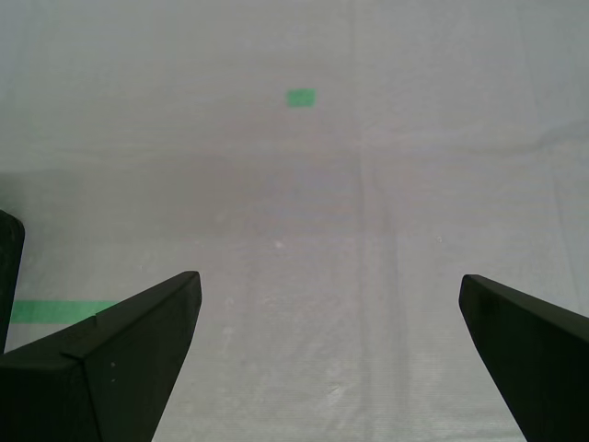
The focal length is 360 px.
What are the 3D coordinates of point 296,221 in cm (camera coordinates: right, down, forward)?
(-0.3, -0.1, 31.2)

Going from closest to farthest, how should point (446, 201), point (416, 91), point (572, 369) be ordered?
point (572, 369) < point (446, 201) < point (416, 91)

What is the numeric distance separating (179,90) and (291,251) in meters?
0.204

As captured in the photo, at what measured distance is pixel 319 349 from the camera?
0.918 feet

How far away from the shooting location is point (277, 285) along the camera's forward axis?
0.296m

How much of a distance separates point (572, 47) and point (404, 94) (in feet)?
0.584

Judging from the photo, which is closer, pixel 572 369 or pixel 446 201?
pixel 572 369

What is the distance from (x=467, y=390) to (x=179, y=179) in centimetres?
29.8

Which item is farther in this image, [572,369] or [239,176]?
[239,176]

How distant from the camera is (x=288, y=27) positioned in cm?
37.7

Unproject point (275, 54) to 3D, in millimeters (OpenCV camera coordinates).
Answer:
(-26, -174, 367)

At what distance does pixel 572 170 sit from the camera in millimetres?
313

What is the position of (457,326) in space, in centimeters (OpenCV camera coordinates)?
(12.4, 8.2, 28.0)

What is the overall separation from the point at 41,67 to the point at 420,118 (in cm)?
39.8

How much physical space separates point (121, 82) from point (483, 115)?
0.363m

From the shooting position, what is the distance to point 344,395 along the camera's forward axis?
0.269m

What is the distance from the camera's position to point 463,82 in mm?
346

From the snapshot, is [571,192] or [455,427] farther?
[571,192]

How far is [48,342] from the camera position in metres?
0.062

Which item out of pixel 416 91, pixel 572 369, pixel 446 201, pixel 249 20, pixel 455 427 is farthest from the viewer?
pixel 249 20

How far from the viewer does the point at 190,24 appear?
385mm

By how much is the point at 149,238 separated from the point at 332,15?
298mm

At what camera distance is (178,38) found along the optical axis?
380 mm
